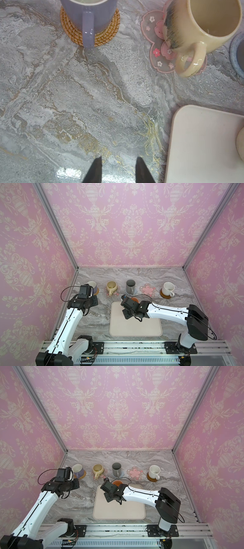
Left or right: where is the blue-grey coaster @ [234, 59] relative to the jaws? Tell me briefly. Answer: From what I can see, right.
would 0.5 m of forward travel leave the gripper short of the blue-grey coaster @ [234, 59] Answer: no
